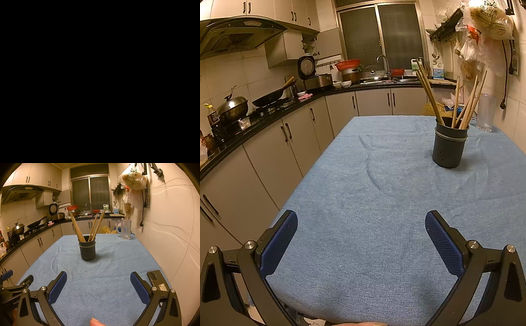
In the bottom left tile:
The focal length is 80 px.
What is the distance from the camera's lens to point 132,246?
18.65 inches

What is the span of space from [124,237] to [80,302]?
528 millimetres

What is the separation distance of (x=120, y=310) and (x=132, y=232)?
1048 millimetres

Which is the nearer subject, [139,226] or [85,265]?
[85,265]

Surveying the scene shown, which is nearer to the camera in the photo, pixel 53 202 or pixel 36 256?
pixel 36 256

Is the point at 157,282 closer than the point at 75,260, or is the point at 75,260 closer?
the point at 157,282

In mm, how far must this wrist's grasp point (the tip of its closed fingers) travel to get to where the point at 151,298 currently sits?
95

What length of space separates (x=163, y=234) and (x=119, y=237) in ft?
1.174

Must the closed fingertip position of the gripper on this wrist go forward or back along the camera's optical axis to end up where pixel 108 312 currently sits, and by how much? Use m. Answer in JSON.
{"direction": "forward", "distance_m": 0.027}

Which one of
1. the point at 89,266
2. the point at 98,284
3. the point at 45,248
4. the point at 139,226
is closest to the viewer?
the point at 98,284

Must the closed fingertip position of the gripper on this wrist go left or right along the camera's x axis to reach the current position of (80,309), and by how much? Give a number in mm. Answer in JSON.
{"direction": "left", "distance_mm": 51}

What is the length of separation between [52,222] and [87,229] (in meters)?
0.809

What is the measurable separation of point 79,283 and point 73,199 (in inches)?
89.84

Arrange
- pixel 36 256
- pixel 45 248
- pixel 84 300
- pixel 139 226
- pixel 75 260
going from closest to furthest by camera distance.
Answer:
pixel 84 300 → pixel 75 260 → pixel 139 226 → pixel 36 256 → pixel 45 248

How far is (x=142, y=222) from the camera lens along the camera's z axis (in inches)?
25.70

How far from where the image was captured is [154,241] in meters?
0.503

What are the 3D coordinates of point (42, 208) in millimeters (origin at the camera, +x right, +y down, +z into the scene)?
(-1370, -1010, 1282)

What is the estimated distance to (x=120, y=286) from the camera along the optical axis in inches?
9.09

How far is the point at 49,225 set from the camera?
4.039 feet

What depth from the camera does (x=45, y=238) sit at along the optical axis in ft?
3.634

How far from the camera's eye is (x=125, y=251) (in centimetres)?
42.1

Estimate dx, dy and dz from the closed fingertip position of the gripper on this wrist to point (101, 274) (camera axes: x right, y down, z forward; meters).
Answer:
(0.009, 0.059, 0.160)

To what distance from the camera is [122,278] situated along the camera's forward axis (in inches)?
10.35

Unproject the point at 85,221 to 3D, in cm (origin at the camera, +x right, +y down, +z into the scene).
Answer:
(-25.9, -57.9, 150.9)

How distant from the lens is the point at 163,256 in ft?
1.241

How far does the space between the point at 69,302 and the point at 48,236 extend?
1.354 metres

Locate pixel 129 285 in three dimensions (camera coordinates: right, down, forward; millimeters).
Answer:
(107, 122, 230)
